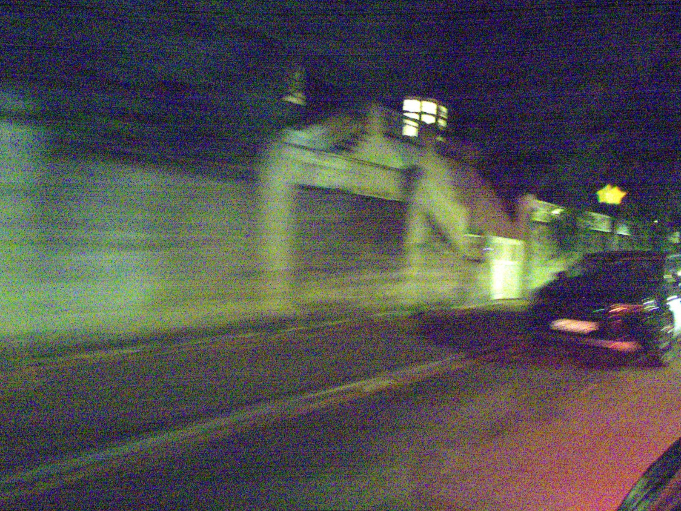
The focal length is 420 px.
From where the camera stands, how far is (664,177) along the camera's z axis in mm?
18131

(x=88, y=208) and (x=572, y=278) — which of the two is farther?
(x=572, y=278)

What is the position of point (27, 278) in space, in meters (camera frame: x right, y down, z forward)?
(-3.48, 0.25, 4.60)

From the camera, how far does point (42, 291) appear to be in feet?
15.4

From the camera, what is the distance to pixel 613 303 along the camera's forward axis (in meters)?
5.98

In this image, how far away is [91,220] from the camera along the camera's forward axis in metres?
5.04

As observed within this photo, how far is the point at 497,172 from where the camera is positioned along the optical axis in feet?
44.5

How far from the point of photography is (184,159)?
6.06 m

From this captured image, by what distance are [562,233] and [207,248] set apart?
485 inches

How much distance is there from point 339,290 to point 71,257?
4289 mm

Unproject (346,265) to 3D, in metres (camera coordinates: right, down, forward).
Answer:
(0.10, 0.18, 7.87)

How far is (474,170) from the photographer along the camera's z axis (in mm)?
14075

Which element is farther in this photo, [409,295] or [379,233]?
[409,295]

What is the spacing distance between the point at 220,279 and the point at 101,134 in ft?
7.84

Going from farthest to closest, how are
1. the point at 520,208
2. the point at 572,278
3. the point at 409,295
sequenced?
the point at 520,208, the point at 409,295, the point at 572,278

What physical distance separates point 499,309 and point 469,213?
4.58 metres

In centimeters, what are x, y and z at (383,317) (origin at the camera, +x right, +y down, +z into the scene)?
(84, 116, 834)

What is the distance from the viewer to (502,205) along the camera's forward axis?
13.4 metres

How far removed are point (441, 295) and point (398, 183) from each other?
270cm

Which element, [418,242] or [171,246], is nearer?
[171,246]

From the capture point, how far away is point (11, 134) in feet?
14.8

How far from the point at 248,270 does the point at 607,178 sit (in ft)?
44.4

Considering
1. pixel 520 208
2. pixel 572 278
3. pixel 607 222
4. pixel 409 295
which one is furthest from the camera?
pixel 607 222
